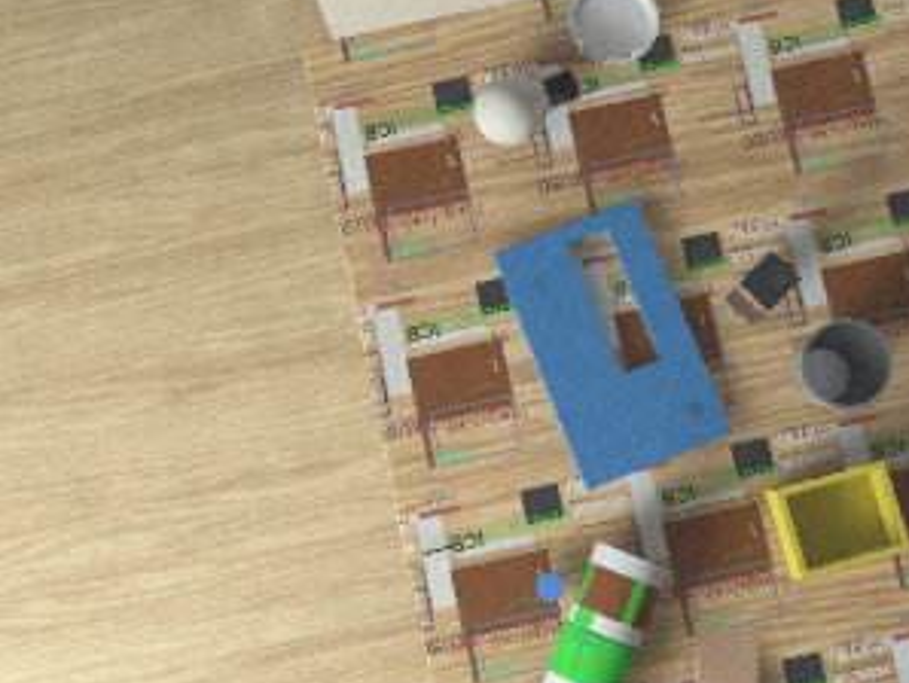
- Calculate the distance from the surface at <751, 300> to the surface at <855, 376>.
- ~11.1 centimetres
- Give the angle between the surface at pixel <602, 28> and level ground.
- ~1°
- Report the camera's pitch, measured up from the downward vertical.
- ~8°
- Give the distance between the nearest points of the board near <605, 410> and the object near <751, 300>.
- ~3.5 centimetres
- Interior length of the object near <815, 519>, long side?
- ~7.3 centimetres
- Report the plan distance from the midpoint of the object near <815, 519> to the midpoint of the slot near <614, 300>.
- ~23.5 centimetres
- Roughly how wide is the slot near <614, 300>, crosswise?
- ~3.3 centimetres
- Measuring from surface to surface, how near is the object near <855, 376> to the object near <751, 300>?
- ~3.4 centimetres
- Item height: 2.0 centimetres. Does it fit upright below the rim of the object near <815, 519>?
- Yep
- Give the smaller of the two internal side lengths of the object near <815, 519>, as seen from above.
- ~5.7 centimetres
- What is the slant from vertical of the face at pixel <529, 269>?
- ~88°
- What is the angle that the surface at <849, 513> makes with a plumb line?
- ~90°
